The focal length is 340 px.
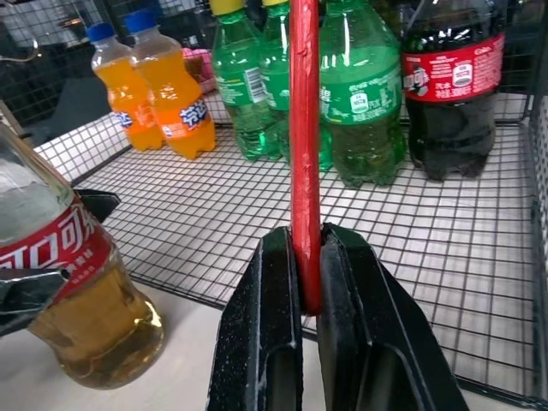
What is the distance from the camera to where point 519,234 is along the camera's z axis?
211 mm

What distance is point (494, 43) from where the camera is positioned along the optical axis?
226mm

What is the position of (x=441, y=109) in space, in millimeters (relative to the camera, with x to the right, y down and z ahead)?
(126, -70, 247)

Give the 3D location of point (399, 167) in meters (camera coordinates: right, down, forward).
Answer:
(0.112, -0.032, 0.292)

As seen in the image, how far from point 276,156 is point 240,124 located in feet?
0.174

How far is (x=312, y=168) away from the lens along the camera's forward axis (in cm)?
8.2

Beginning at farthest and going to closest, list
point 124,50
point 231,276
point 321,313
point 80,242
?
point 124,50 > point 231,276 > point 80,242 > point 321,313

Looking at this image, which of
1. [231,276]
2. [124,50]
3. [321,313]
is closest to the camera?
[321,313]

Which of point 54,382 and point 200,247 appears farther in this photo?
point 200,247

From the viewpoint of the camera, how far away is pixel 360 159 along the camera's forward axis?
0.908 ft

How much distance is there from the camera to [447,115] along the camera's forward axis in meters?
0.248

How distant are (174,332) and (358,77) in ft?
0.700

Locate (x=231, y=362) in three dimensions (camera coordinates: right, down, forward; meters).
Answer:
(-0.007, 0.027, 0.058)

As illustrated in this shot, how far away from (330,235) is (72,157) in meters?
0.521

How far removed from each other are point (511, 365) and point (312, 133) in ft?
0.502

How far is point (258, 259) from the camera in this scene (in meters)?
0.076

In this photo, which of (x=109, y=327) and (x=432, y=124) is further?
(x=432, y=124)

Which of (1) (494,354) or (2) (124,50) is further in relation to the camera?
(2) (124,50)

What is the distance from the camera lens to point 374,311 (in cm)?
6.2

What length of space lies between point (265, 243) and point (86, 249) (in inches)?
4.63

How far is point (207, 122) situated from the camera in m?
0.419

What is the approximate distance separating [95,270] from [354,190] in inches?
8.37

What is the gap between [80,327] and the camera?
17.2 cm
